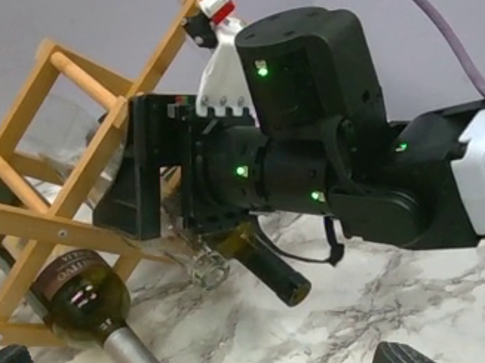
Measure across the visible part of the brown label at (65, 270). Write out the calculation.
Real span ≈ 6.0 cm
Endpoints: (32, 290), (95, 253)
Span in the image = √((95 − 32)² + (290 − 253)²) = 73 px
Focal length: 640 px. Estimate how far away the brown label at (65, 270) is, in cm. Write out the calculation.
Distance from the camera = focal length × real span ÷ span in the image = 640 × 6.0 ÷ 73 = 52.6 cm
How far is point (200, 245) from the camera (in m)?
0.512
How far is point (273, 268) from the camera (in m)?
0.573
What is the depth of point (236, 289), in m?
0.670
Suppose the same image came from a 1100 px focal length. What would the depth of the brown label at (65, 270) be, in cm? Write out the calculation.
Distance from the camera = focal length × real span ÷ span in the image = 1100 × 6.0 ÷ 73 = 90.4 cm
